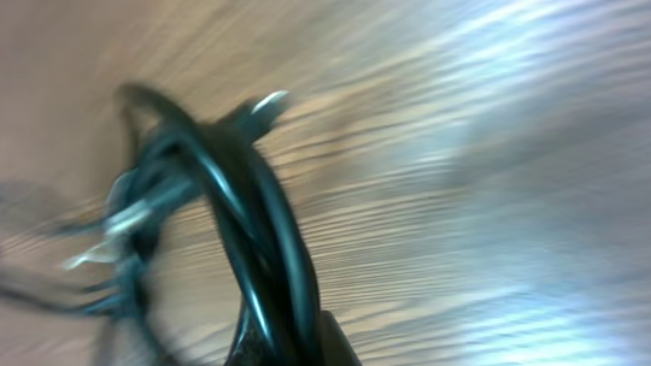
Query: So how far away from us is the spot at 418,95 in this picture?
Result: Approximately 25 cm
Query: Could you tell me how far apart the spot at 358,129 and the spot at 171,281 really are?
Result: Approximately 26 cm
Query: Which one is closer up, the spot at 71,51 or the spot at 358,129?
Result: The spot at 358,129
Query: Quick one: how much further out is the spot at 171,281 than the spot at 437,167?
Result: Approximately 14 cm
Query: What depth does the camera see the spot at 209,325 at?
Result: Approximately 39 cm
